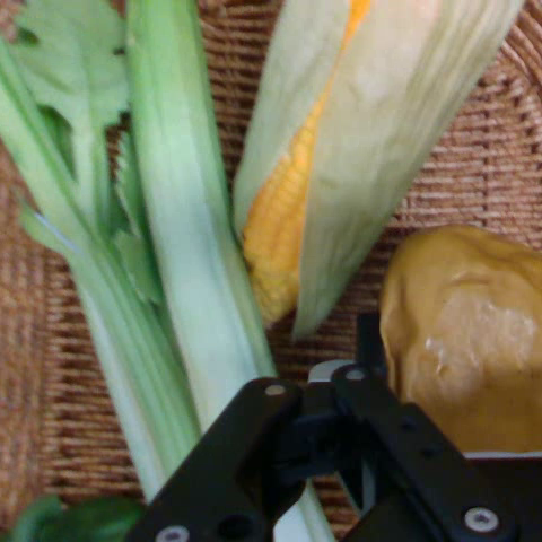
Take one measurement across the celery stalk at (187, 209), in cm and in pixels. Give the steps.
True span ~ 2.3 cm
Endpoints: (148, 218), (228, 200)
Apparent span = sqrt((228 - 148)**2 + (218 - 200)**2) = 82 px
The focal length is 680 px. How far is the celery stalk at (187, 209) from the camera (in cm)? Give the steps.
Depth = focal length * true span / apparent span = 680 * 2.3 / 82 = 19.1 cm
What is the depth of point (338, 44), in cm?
15.5
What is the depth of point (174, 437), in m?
0.197
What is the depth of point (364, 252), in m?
0.196
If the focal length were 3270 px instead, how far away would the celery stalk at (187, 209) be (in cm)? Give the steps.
Depth = focal length * true span / apparent span = 3270 * 2.3 / 82 = 91.7 cm
